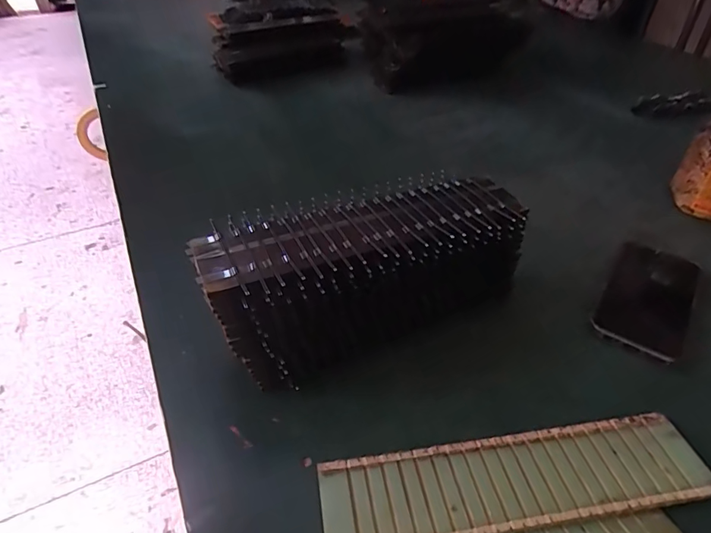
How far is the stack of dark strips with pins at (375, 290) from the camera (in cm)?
39.6
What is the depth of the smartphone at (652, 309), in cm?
46.3
